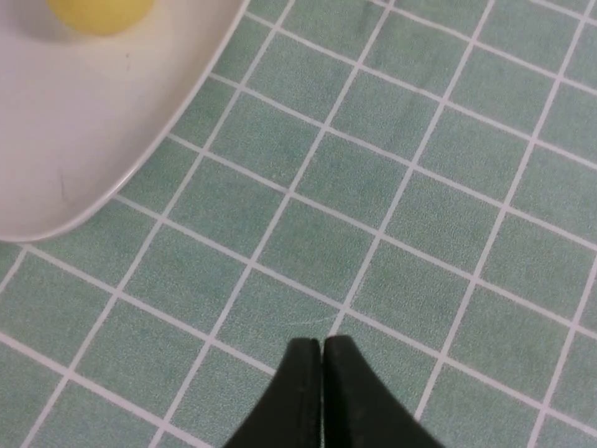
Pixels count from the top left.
Say the depth of the cloth at pixel (415, 186). (Unit: m) Return JSON.

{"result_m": 0.259}

Guess how far the spot at (97, 241) is from the lens. (Unit: m) Return JSON.

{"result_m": 0.252}

Camera-to-spot at (467, 118) range? (Unit: m) Return JSON.

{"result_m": 0.269}

What depth would a depth sensor at the camera report for the spot at (541, 346)? (Unit: m) Return JSON.

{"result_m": 0.243}

depth from camera for the spot at (212, 378)
(Unit: m) Return JSON.

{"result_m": 0.237}

How far back from the lens is the spot at (428, 314)? (Unit: m) Return JSON.

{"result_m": 0.246}

Let me know whether the spot at (23, 180) is farther from the camera than 0.4 meters. Return JSON.

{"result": false}

Need depth of the spot at (191, 236) from the camera. (Unit: m) Return JSON.

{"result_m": 0.253}

